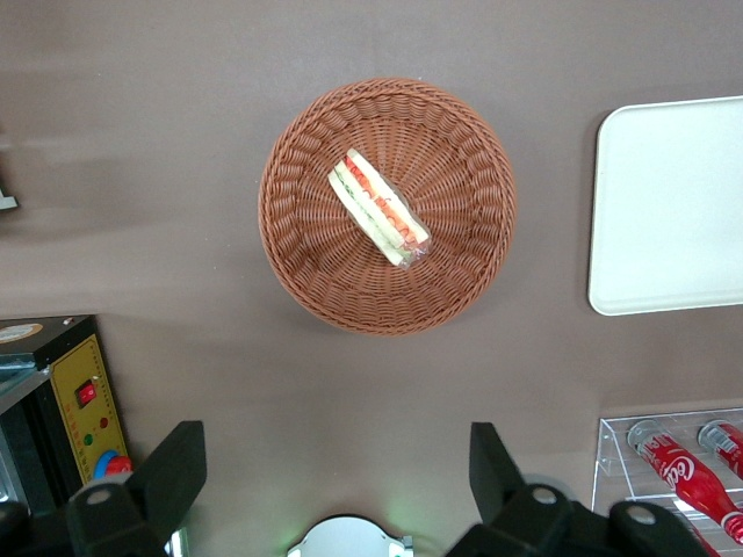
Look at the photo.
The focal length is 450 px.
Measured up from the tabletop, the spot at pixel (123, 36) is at 0 mm.
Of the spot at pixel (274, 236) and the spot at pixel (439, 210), the spot at pixel (274, 236) is higher.
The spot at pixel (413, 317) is 45 mm above the tabletop.
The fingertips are 424 mm off the tabletop.
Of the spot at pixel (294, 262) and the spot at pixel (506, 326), the spot at pixel (506, 326) is lower.
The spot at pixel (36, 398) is 139 mm above the tabletop.
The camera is 564 mm above the tabletop.
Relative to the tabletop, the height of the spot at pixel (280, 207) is 40 mm.
